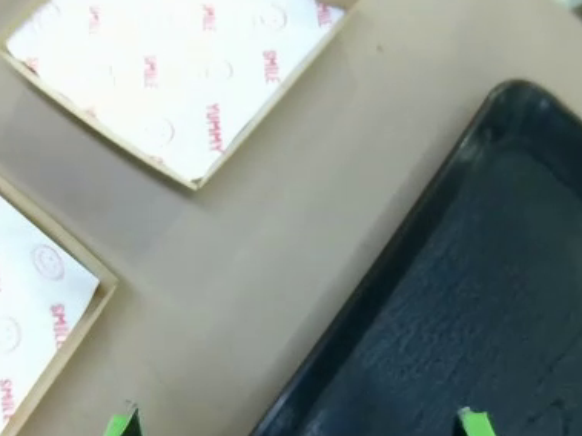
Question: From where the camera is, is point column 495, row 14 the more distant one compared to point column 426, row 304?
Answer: Yes

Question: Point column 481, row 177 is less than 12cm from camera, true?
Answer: No

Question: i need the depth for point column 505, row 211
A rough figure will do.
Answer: 28cm

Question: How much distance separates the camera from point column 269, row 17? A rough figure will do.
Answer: 29cm

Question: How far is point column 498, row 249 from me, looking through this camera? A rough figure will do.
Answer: 27cm

